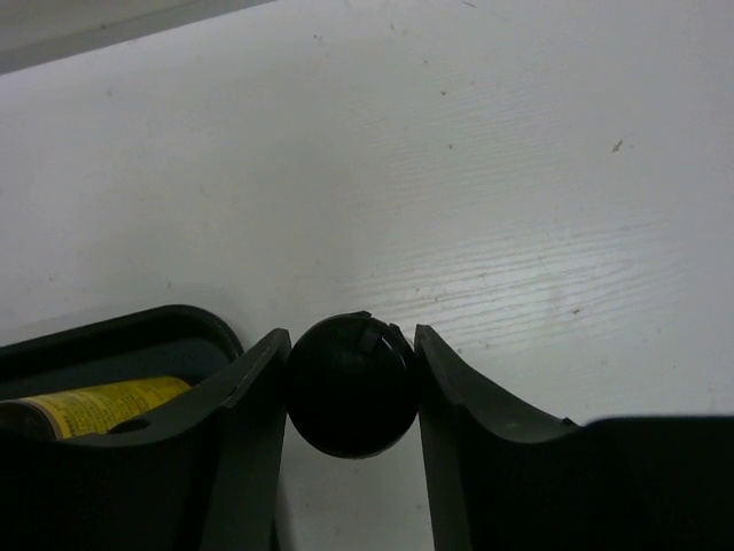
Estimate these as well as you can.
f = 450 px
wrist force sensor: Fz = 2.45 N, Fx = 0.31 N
Query: camera to point (330, 324) distance pls
Give it in centimeters. Round it.
Result: The camera is separated from point (330, 324) by 13 cm.
Query: which of point (0, 137) and the point located at (350, 402) does the camera see from farther away
Result: For point (0, 137) versus the point located at (350, 402), the deeper object is point (0, 137).
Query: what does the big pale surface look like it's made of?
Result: white-painted wood, by the look of it
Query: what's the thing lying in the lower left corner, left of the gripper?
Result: a cylinder with a yellow label
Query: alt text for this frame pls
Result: A black gripper holds a round dark object above a scuffed white surface, with a yellow-labelled cylinder in a dark tray beside it.
Query: Depth of point (135, 107) from the viewer, in centimeters? Round it.
Result: The distance from the camera to point (135, 107) is 27 cm.
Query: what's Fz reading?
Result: 2.45 N
